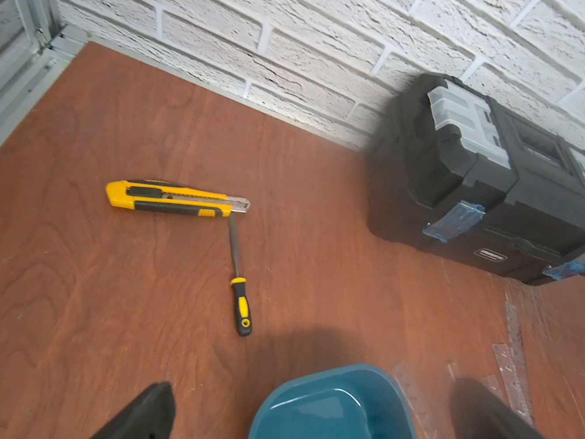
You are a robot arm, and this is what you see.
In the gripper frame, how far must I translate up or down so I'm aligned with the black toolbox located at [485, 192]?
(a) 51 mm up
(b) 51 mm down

b

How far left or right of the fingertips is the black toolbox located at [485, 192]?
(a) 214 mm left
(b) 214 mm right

b

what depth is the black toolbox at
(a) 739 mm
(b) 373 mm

b

